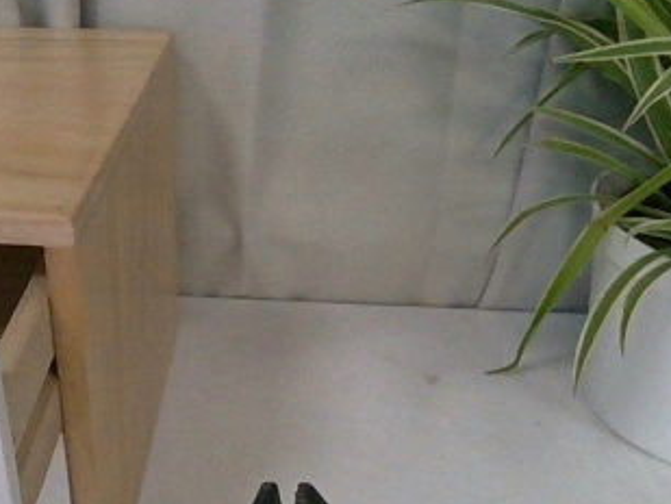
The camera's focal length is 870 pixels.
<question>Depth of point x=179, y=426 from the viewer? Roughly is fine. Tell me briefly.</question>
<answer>Roughly 51 cm.</answer>
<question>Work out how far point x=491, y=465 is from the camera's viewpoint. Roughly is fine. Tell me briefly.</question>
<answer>Its depth is about 51 cm.</answer>
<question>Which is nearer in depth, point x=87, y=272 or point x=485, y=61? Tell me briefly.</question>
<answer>Looks like point x=87, y=272.</answer>
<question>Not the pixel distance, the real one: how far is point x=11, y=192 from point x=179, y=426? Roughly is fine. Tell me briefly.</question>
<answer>Straight line: 25 cm.</answer>
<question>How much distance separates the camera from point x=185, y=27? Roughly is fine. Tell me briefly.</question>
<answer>53 cm from the camera.</answer>
